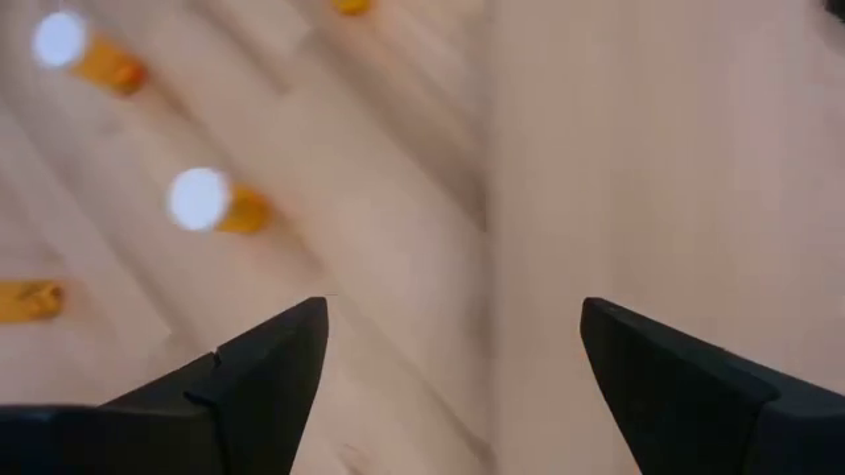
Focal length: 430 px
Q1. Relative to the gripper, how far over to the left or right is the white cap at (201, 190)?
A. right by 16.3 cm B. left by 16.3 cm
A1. B. left by 16.3 cm

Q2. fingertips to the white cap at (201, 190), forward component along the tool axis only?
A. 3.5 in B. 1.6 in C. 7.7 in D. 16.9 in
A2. C. 7.7 in

